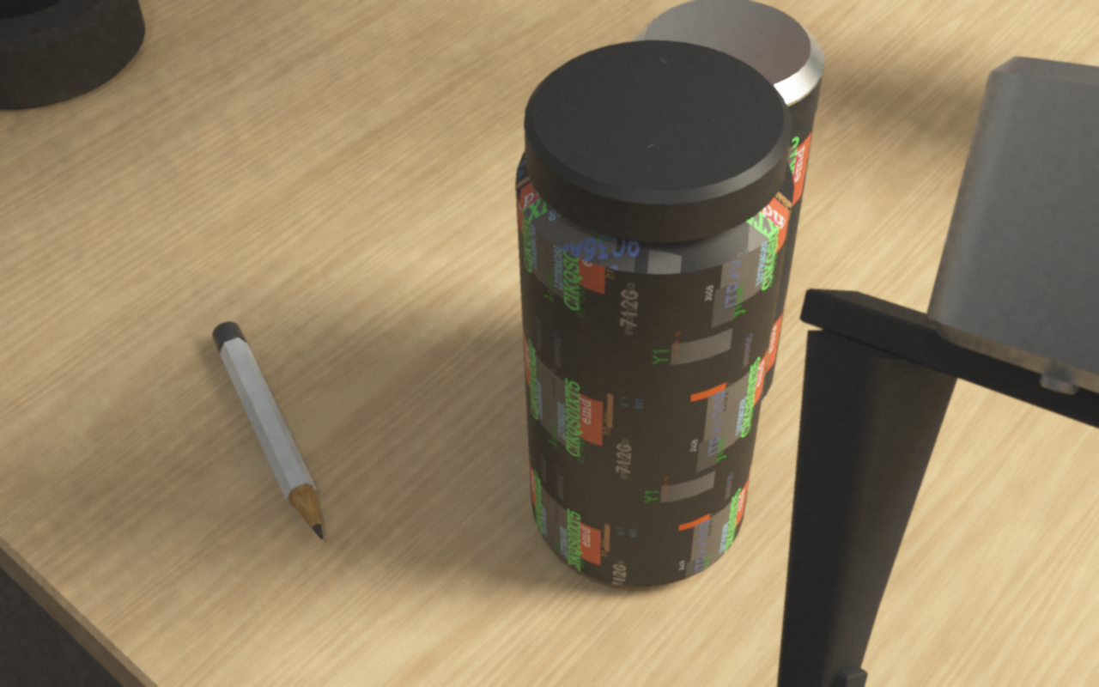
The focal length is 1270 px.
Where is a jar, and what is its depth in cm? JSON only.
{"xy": [648, 300], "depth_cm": 29.0}
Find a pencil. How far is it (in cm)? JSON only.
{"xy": [268, 422], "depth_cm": 41.8}
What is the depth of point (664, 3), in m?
0.605
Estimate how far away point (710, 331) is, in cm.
30.1
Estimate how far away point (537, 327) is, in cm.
32.0
